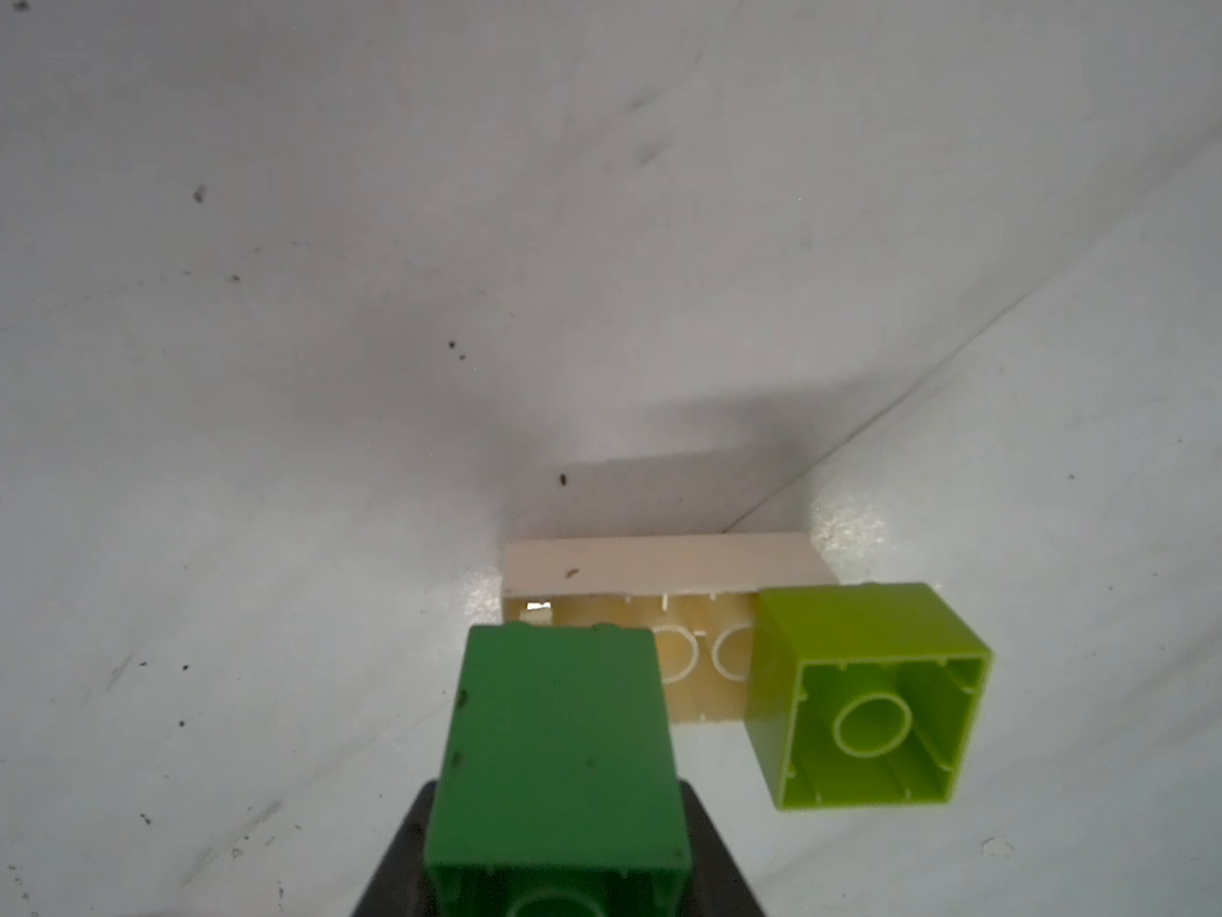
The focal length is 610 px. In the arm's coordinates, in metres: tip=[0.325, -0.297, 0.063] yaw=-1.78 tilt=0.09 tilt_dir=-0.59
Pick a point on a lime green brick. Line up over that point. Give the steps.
Lime green brick: pixel (867, 696)
Going straight down, the gripper lands at: (561, 818)
Gap right in the picture ≈ 0.050 m
Gap up in the picture ≈ 0.014 m
Picture right, in the arm's axes = (cos(yaw), sin(yaw)) = (cos(-1.78), sin(-1.78)) = (-0.208, -0.978)
Picture up, in the arm's axes = (-sin(yaw), cos(yaw)) = (0.978, -0.208)
Move = gap right × picture right + gap up × picture up = 0.050 × (-0.208, -0.978) + 0.014 × (0.978, -0.208) = (0.003, -0.052) m
Target = tip + move = (0.325, -0.297) + (0.003, -0.052) = (0.328, -0.349) m
Length of the move = √(0.003² + (-0.052)²) = 0.052 m
Already lined up (within 0.02 m)? 0.052 ≥ 0.02, so no
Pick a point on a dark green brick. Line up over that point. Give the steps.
Dark green brick: pixel (558, 752)
Going straight down, the gripper lands at: (561, 818)
Gap right in the picture ≈ 0.000 m
Gap up in the picture ≈ 0.016 m
Picture right, in the arm's axes = (cos(yaw), sin(yaw)) = (cos(-1.78), sin(-1.78)) = (-0.208, -0.978)
Picture up, in the arm's axes = (-sin(yaw), cos(yaw)) = (0.978, -0.208)
Move = gap right × picture right + gap up × picture up = 0.000 × (-0.208, -0.978) + 0.016 × (0.978, -0.208) = (0.016, -0.003) m
Target = tip + move = (0.325, -0.297) + (0.016, -0.003) = (0.341, -0.300) m
Length of the move = √(0.016² + (-0.003)²) = 0.016 m
Already lined up (within 0.02 m)? 0.016 < 0.02, so yes
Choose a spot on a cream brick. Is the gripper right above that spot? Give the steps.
Cream brick: pixel (638, 570)
Going straight down, the gripper lands at: (561, 818)
Gap right in the picture ≈ 0.017 m
Gap up in the picture ≈ 0.022 m
Picture right, in the arm's axes = (cos(yaw), sin(yaw)) = (cos(-1.78), sin(-1.78)) = (-0.208, -0.978)
Picture up, in the arm's axes = (-sin(yaw), cos(yaw)) = (0.978, -0.208)
Move = gap right × picture right + gap up × picture up = 0.017 × (-0.208, -0.978) + 0.022 × (0.978, -0.208) = (0.018, -0.021) m
Target = tip + move = (0.325, -0.297) + (0.018, -0.021) = (0.343, -0.318) m
Length of the move = √(0.018² + (-0.021)²) = 0.028 m
Lined up (within 0.02 m)? 0.028 ≥ 0.02, so no
